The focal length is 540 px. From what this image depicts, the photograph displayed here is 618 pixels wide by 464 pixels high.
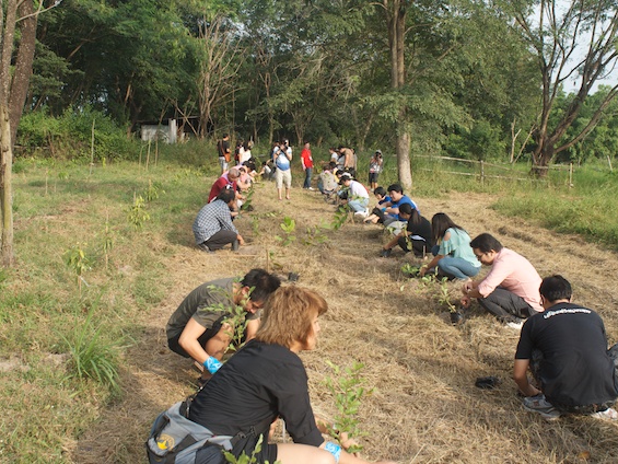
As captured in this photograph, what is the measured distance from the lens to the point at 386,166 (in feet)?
59.4

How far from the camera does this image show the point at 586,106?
3273 centimetres

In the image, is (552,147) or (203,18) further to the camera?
(203,18)

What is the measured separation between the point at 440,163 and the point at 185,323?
1535 centimetres

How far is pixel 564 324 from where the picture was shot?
130 inches

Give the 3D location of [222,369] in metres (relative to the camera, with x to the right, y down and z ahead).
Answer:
(-0.37, 0.59, 2.34)

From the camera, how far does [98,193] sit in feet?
38.1

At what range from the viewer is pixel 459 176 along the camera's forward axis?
1703cm

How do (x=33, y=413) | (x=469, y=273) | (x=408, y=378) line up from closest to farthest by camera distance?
(x=33, y=413) < (x=408, y=378) < (x=469, y=273)

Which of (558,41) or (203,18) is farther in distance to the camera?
(203,18)

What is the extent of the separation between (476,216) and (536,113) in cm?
1665

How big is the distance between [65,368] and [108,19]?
57.9 ft

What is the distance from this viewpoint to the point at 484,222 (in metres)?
10.4

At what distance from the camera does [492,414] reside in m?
3.50

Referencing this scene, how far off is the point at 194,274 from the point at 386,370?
3.03 meters

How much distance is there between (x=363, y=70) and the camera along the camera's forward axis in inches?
654

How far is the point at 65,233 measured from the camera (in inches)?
289

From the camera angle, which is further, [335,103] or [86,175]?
[335,103]

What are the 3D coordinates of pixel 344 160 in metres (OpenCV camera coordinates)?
(1.00, -2.04, 15.47)

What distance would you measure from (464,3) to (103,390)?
12.9 metres

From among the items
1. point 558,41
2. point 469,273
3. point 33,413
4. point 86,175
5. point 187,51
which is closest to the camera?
point 33,413

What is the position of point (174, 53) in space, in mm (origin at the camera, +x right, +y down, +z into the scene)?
(-5109, -6792, 20656)

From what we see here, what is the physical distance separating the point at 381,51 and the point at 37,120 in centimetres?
1127
